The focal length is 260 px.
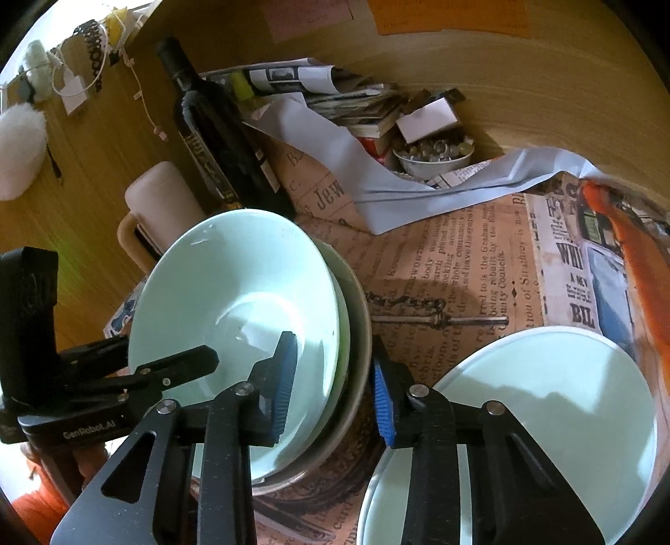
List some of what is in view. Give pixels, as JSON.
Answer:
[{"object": "orange cloth", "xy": [628, 235]}, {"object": "pale green plate", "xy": [557, 403]}]

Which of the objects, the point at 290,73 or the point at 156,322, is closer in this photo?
the point at 156,322

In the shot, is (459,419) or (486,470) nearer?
(486,470)

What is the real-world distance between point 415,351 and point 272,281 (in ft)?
0.353

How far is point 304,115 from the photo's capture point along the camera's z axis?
25.4 cm

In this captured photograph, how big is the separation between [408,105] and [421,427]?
315 millimetres

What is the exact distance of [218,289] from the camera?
17.3cm

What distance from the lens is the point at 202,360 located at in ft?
0.458

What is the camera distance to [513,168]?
233 millimetres

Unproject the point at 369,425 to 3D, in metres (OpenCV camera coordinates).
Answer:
(0.025, 0.089, 0.137)

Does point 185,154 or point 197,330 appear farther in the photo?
point 185,154

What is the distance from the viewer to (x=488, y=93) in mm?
222

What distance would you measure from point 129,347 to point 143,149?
0.952 ft

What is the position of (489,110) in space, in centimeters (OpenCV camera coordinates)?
(21.7, -22.3, 24.0)

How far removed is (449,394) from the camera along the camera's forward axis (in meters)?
0.108

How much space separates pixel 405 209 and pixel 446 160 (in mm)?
82

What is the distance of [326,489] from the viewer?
114mm

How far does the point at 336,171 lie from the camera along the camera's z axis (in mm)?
268
